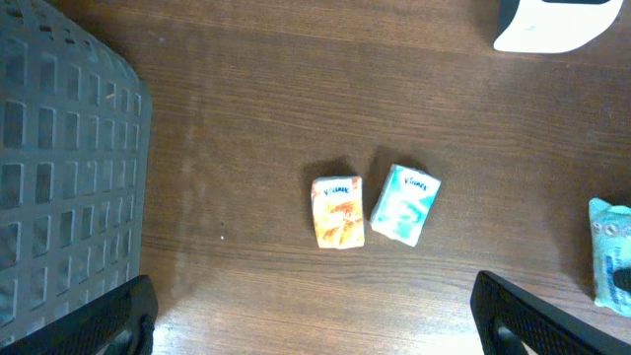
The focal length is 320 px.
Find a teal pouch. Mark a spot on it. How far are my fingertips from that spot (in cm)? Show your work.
Where the fingertips would meet: at (313, 291), depth ≈ 9.5 cm
Teal pouch: at (609, 217), depth ≈ 34.2 cm
Ahead = object depth - fingertip depth = 34.2 - 9.5 = 24.7 cm
Right of the fingertips ≈ 31.8 cm
Down from the fingertips ≈ 0.9 cm
Distance = sqrt(ahead^2 + right^2 + down^2) = sqrt(24.7^2 + 31.8^2 + 0.9^2) = 40.3 cm
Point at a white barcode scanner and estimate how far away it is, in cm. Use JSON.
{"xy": [548, 26], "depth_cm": 30.3}
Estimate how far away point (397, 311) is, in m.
0.377
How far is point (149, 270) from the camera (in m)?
0.385
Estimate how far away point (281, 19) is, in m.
0.364
